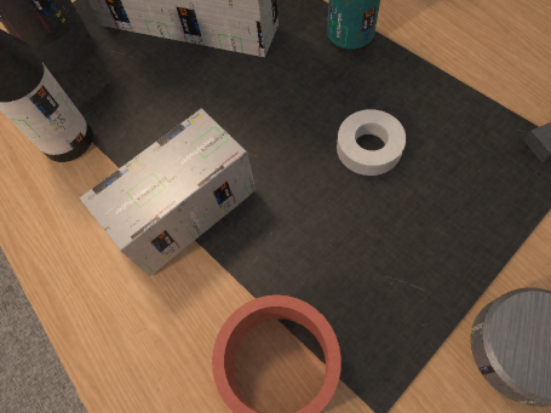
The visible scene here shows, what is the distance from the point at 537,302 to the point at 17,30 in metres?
0.549

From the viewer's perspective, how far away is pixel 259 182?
0.436m

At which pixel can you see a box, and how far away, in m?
(172,191), 0.356 m

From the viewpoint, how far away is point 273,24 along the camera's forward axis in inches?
19.80

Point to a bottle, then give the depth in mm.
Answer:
(17, 82), 362 mm

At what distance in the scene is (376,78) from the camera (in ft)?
1.581

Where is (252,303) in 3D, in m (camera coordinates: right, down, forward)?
(-0.018, 0.074, 0.336)

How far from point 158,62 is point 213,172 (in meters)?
0.223

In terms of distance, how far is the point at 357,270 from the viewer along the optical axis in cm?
39.1

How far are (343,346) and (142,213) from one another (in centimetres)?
19.6

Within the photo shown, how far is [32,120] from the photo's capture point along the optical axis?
1.305ft

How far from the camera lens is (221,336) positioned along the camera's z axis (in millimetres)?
327

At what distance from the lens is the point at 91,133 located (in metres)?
0.470

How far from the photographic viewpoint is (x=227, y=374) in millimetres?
321

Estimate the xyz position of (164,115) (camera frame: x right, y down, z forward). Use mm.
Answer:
(-121, -98, 479)
